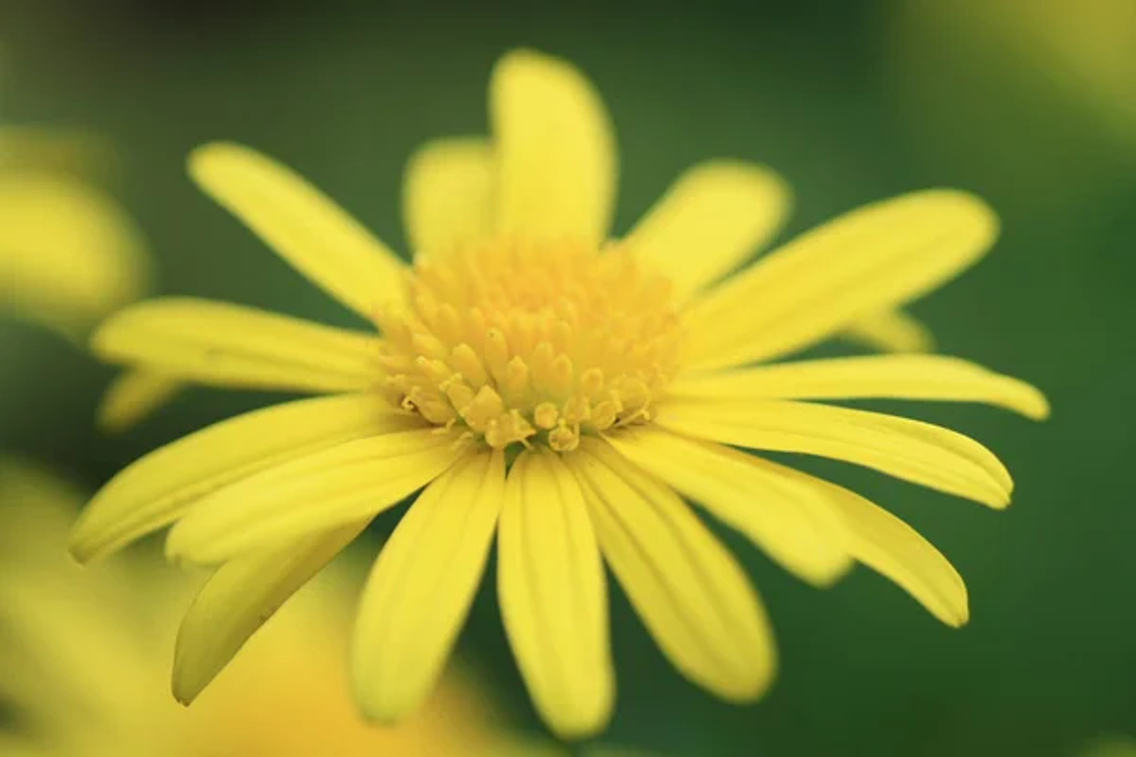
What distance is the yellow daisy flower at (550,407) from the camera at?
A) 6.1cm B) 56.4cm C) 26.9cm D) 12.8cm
D
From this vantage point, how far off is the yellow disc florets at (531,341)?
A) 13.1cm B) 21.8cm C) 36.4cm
A
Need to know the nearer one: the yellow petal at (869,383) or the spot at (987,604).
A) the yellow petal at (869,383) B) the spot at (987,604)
A
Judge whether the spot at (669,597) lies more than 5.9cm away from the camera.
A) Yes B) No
A
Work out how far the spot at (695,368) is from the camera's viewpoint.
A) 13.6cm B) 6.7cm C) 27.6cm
A
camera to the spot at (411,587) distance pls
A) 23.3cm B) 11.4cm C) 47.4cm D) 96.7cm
B
